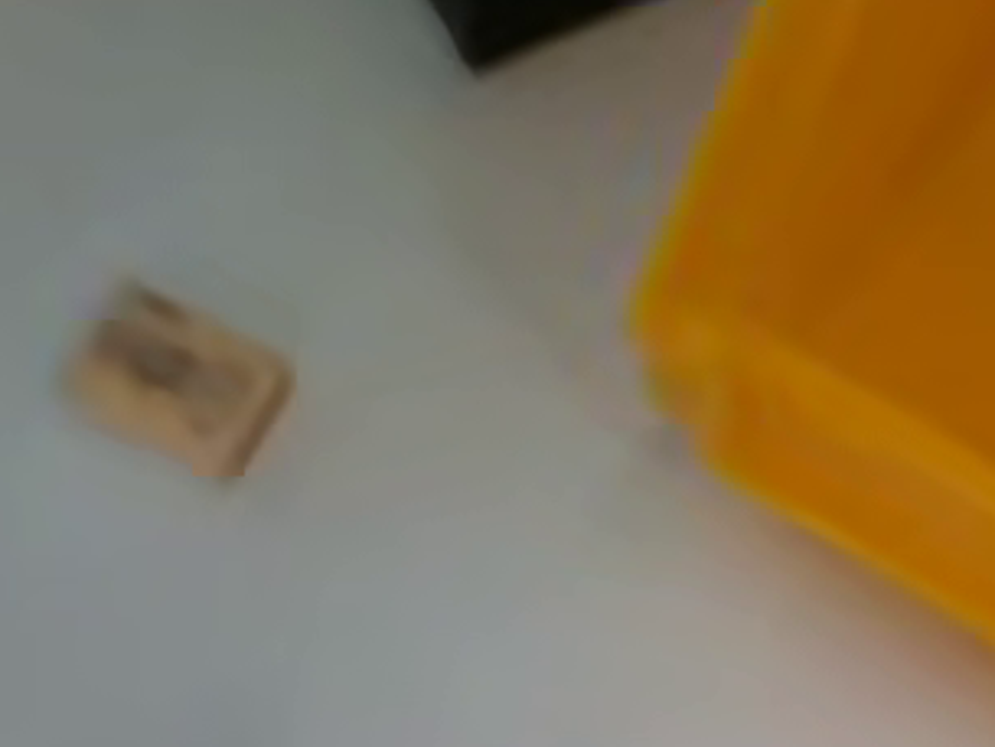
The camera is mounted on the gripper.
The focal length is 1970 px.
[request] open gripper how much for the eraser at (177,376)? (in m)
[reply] Roughly 0.024 m.
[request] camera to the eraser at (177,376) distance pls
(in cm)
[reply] Somewhere near 32.1 cm.
